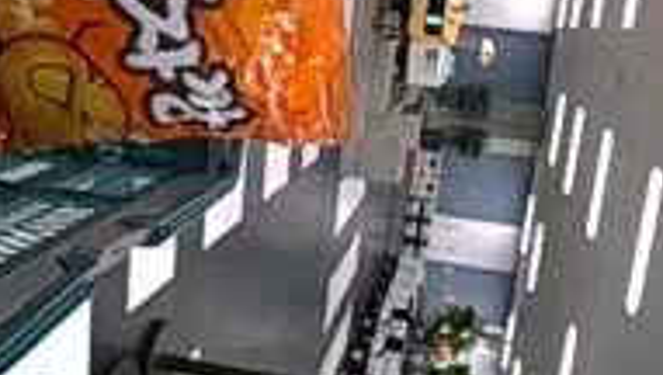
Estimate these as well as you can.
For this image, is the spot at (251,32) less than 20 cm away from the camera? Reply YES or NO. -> NO
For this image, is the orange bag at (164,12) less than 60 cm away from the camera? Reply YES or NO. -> YES
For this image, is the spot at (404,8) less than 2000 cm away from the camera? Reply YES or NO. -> YES
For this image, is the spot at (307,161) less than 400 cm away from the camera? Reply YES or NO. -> NO
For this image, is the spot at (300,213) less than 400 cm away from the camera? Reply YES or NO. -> NO
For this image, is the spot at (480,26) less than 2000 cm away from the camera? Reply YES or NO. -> YES
